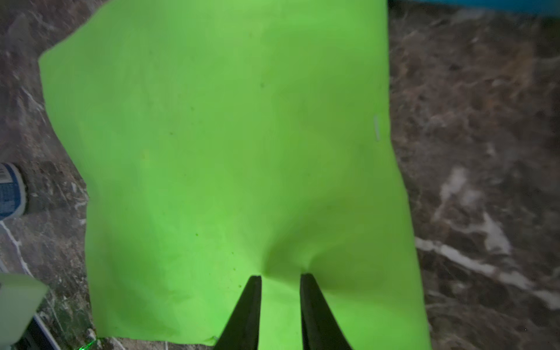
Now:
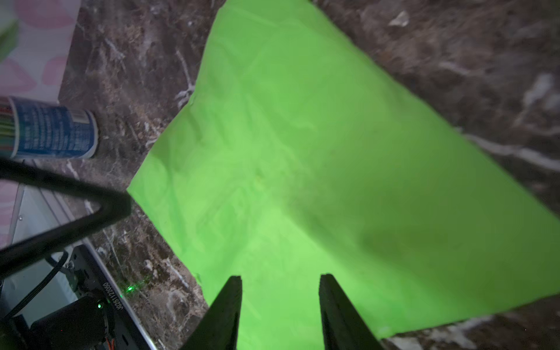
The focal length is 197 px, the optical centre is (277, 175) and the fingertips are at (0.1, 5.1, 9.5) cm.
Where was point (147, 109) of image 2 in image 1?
[72, 169]
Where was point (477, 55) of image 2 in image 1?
[394, 141]
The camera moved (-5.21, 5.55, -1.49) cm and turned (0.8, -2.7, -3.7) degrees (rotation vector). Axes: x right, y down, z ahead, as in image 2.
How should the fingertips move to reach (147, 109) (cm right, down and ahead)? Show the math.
Match in image 1: (72, 169)
Lens distortion: small
With the camera's turn undone = (72, 169) rotated by (-0.8, 2.7, 3.7) degrees = (91, 160)
Disparity in x = 91 − 147 = -56 px
Pixels from centre = 91 − 277 = -186 px
Depth = (focal length × move right − pixels from centre × move ahead) / disparity = (197 × (-5.21) − (-186) × (-1.49)) / (-56) = (-1026.37 − 277.14) / (-56) = -1303.51 / (-56) = 23.3 cm
Right of the camera ≈ -15.3 cm
Down from the camera ≈ -7.3 cm
From the fingertips = (right, down, depth) − fingertips = (-15.3, -7.3, 23.3) − (0.1, 5.1, 9.5) = (-15.4, -12.4, 13.8) cm
Between the fingers? no
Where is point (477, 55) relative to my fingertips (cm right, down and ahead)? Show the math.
Match in image 1: (394, 141)
Lens distortion: small
With the camera's turn undone = (394, 141) rotated by (-0.8, 2.7, 3.7) degrees = (409, 151)
Disparity in y = 151 − 55 = 96 px
Pixels from centre = 151 − 175 = -24 px
Depth = (focal length × move down − pixels from centre × move ahead) / disparity = (197 × 5.55 − (-24) × (-1.49)) / 96 = (1093.35 − 35.76) / 96 = 1057.59 / 96 = 11.0 cm
Right of the camera ≈ 11.2 cm
Down from the camera ≈ -6.3 cm
From the fingertips = (right, down, depth) − fingertips = (11.2, -6.3, 11.0) − (0.1, 5.1, 9.5) = (11.1, -11.4, 1.5) cm
Between the fingers? no
